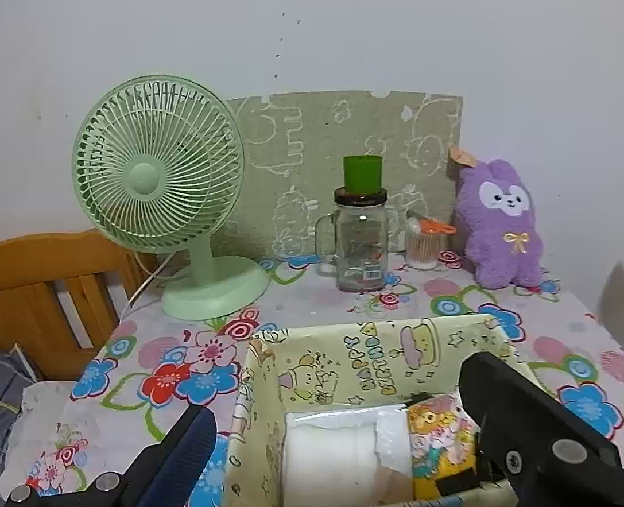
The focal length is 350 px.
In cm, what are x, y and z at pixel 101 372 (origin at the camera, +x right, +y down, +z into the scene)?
(-27.0, 13.6, 36.9)

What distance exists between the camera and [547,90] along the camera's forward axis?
48.9 cm

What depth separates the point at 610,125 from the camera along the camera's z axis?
494 millimetres

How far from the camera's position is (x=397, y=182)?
0.58 metres

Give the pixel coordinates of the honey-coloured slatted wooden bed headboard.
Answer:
(26, 287)

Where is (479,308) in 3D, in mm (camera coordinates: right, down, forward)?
(224, 69, 432)

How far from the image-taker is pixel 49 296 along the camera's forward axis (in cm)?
64.1

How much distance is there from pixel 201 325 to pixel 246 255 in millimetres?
206

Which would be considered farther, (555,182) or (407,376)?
(555,182)

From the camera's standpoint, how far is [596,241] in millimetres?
596

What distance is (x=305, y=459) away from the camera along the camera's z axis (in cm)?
21.6

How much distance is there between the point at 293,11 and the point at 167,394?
22.05 inches

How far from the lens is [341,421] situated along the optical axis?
27.3 cm

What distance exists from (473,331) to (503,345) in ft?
0.11

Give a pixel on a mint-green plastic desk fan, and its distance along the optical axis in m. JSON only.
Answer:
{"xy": [158, 184], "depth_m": 0.351}

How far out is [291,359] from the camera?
26.4 centimetres

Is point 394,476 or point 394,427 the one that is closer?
point 394,476

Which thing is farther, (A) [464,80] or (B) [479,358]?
(A) [464,80]

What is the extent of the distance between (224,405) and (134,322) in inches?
9.63

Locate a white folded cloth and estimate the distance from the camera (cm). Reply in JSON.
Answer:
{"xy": [330, 460], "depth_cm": 21.4}
